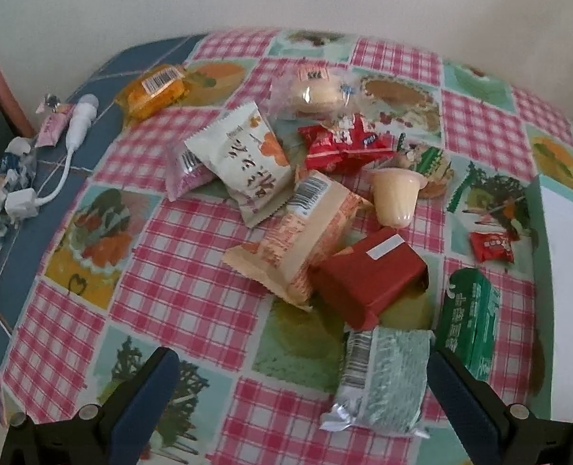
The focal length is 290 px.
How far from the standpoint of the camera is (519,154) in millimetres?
249

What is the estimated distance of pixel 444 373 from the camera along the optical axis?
80mm

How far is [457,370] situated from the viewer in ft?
0.246

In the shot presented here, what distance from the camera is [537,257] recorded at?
0.586ft

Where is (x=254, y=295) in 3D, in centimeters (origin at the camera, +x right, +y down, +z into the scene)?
(-2.2, 4.3, 19.6)

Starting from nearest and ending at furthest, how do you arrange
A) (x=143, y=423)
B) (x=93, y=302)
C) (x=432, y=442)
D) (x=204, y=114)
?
(x=143, y=423) < (x=432, y=442) < (x=93, y=302) < (x=204, y=114)

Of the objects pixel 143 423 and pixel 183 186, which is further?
pixel 183 186

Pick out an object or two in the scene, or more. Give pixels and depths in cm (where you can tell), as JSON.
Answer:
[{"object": "pudding cup", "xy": [395, 194], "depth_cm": 19.2}, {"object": "white charger cable", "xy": [71, 141]}, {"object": "silver-green packet", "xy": [379, 378], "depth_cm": 13.7}, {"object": "beige wafer packet", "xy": [300, 236], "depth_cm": 17.4}, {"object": "orange packet", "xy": [156, 89], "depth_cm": 29.6}, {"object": "red box", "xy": [368, 275], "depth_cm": 15.9}]

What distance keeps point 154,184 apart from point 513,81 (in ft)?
1.798

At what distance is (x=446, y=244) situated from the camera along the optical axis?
0.666 feet

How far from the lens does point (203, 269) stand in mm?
209

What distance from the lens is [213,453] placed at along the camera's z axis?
0.140 meters

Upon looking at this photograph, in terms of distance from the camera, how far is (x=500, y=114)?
279 mm

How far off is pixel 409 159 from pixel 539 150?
0.722 feet

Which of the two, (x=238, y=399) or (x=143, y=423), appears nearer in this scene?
(x=143, y=423)

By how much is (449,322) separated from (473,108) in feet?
0.942

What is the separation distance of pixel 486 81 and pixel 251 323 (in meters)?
0.437

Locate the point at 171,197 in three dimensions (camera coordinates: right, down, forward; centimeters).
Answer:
(-9.4, -3.0, 22.5)
